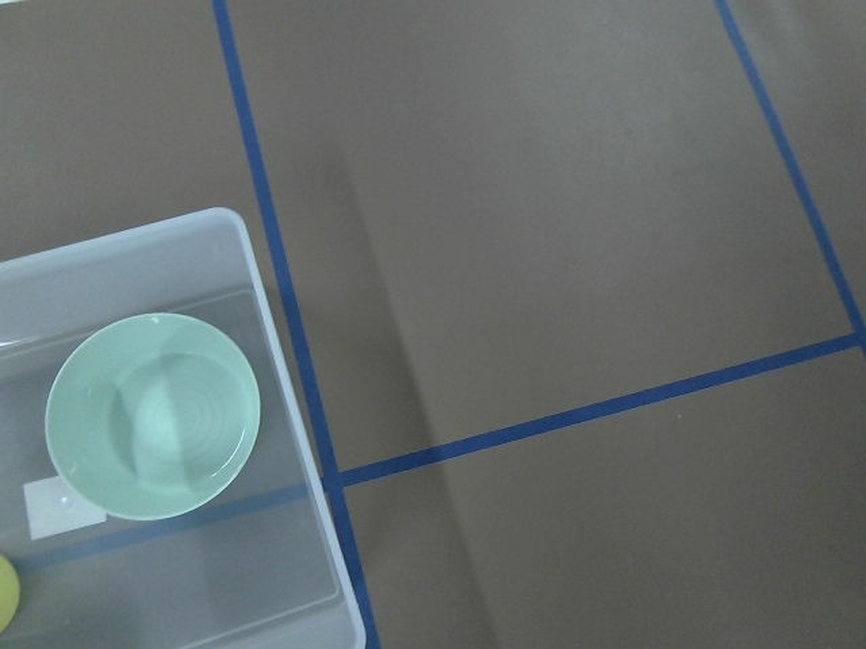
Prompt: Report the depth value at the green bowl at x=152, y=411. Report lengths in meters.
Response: I'd estimate 0.404 m.

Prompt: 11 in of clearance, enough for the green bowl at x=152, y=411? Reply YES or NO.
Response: YES.

